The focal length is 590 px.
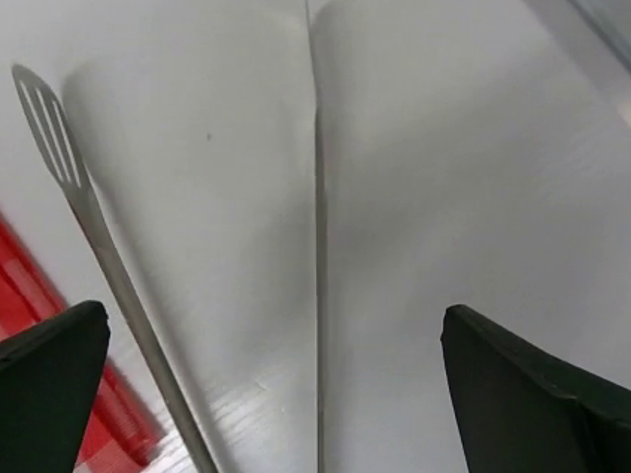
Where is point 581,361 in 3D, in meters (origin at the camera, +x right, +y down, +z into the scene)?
(0.114, 0.054, 0.253)

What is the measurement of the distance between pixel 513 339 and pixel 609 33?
0.214 m

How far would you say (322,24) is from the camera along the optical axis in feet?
0.895

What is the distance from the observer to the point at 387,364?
255 mm

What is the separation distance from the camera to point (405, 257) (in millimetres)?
260

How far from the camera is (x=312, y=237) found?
10.30 inches

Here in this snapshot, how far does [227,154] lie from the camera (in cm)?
26.7

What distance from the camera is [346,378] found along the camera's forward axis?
0.254 m

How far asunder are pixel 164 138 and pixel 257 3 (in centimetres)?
7.7

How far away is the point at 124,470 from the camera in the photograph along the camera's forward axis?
23.9cm

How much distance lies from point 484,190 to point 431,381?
0.087 m

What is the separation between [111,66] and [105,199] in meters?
0.063

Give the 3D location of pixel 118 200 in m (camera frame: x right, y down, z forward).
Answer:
(-0.090, -0.016, 0.265)

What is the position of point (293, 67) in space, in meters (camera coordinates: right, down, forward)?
(-0.011, -0.078, 0.271)

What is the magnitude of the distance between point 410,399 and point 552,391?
0.170 metres

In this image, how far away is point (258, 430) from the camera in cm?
25.3

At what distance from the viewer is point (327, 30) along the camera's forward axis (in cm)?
27.3

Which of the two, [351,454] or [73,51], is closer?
[351,454]

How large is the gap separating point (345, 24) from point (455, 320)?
178 millimetres
